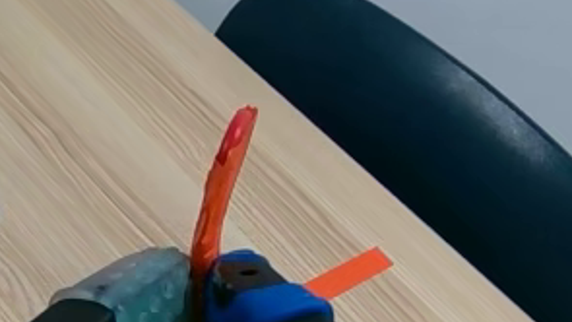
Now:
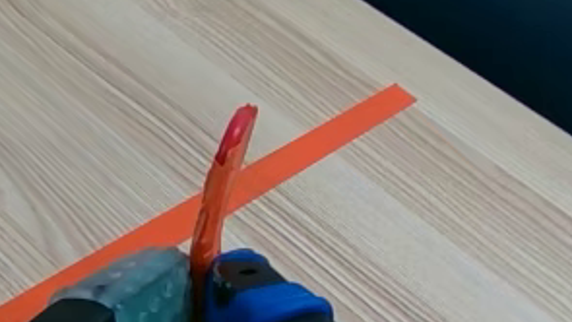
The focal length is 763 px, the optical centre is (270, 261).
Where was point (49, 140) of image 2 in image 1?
[81, 275]
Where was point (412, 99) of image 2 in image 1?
[389, 263]
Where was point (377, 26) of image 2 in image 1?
[367, 189]
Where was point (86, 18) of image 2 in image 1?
[121, 161]
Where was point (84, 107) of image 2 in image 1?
[112, 246]
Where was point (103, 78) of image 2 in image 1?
[131, 220]
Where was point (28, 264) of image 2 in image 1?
out of view
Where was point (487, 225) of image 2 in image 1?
out of view
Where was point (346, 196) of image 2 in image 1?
out of view
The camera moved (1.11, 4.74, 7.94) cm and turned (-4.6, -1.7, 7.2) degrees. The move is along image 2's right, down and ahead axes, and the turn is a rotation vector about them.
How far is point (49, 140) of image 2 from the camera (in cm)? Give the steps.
In image 1: (81, 275)
Lens distortion: small
Without the rotation = (81, 275) rotated by (4.6, 1.7, -7.2) degrees = (104, 236)
Shift in y = 236 - 140 = 96 px
Pixels from centre = 236 - 261 = -25 px
Depth = (focal length * move down - pixels from centre * move ahead) / shift = (763 * 4.74 - (-25) * 7.94) / 96 = (3616.62 - (-198.5)) / 96 = 3815.12 / 96 = 39.7 cm
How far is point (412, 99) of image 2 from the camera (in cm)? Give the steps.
In image 1: (389, 263)
Lens distortion: small
Without the rotation = (389, 263) rotated by (4.6, 1.7, -7.2) degrees = (408, 185)
Shift in y = 185 - 99 = 86 px
Pixels from centre = 185 - 261 = -76 px
Depth = (focal length * move down - pixels from centre * move ahead) / shift = (763 * 4.74 - (-76) * 7.94) / 86 = (3616.62 - (-603.44)) / 86 = 4220.06 / 86 = 49.1 cm
